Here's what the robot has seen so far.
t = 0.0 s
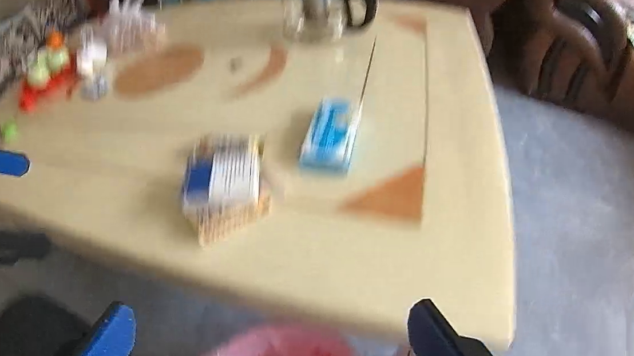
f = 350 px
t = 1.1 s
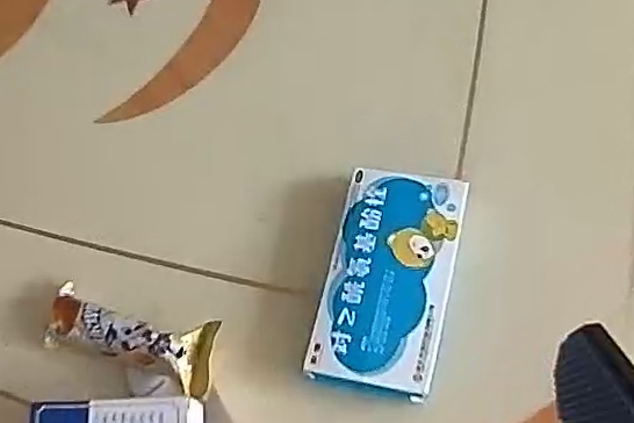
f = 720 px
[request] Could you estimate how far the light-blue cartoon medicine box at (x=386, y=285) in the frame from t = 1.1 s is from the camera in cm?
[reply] The camera is 33.2 cm from the light-blue cartoon medicine box at (x=386, y=285) in the frame from t = 1.1 s.
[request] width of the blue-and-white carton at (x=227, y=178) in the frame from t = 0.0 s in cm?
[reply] It's about 9.5 cm across.
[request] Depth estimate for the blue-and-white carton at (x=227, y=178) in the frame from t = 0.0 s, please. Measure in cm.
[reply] 38.9 cm.
